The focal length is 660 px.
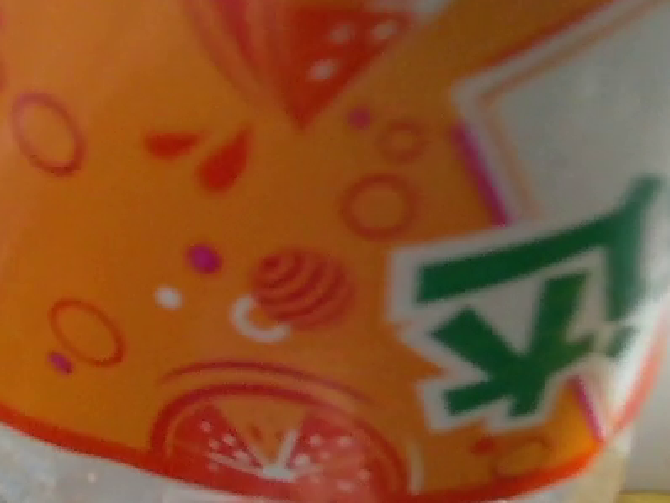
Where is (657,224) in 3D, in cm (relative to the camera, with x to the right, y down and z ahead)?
(3.2, -0.3, 6.8)

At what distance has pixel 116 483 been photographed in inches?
2.52

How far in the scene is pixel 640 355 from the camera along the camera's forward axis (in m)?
0.076

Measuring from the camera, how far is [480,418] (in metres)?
0.062

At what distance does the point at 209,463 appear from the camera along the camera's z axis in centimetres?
6.1

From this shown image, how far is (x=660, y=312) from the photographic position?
0.245 ft

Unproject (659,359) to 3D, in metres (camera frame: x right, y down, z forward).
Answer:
(0.037, 0.012, 0.077)

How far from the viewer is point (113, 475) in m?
0.064

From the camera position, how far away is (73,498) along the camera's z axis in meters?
0.065

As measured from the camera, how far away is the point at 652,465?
83 millimetres

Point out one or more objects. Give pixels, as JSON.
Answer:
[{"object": "orange-labelled bottle", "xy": [258, 214]}]
